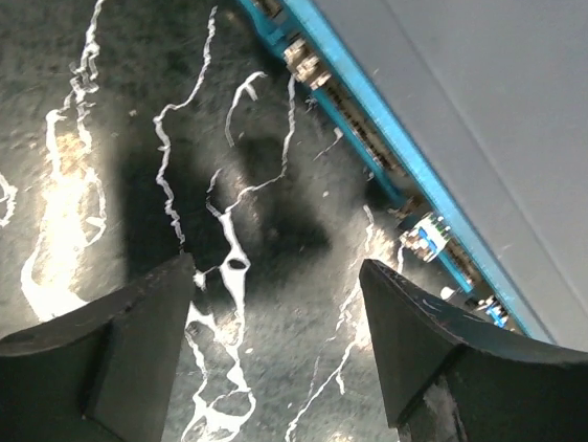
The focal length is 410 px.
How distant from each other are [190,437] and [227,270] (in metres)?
0.074

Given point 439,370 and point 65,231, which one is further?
point 65,231

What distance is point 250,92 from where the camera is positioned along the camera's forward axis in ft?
0.473

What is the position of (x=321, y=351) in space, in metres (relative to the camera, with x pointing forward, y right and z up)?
(0.176, 0.012, -0.056)

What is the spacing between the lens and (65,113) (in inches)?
5.10

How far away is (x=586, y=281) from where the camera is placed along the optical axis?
148mm

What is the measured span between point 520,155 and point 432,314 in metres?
0.067

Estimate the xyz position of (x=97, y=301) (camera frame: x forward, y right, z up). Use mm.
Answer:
(96, -47, -19)

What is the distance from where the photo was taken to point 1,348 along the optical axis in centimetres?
6.2

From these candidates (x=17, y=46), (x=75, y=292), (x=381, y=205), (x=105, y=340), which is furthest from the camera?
(x=381, y=205)

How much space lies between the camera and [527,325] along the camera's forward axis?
14.5 centimetres

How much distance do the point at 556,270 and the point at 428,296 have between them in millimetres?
67

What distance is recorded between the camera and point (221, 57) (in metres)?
0.139

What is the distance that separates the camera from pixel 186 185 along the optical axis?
0.476 ft

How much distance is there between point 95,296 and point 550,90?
0.167 m

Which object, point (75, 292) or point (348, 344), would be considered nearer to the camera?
point (75, 292)

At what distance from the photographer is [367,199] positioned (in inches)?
6.53

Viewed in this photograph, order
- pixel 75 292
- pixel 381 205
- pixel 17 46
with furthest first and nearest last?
pixel 381 205 → pixel 75 292 → pixel 17 46

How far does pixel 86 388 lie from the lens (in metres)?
0.069

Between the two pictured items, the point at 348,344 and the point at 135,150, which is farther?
the point at 348,344

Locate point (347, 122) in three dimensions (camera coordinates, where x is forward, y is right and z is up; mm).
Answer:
(143, 19, 34)

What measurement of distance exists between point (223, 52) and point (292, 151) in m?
0.042

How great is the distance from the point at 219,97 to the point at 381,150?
59 mm
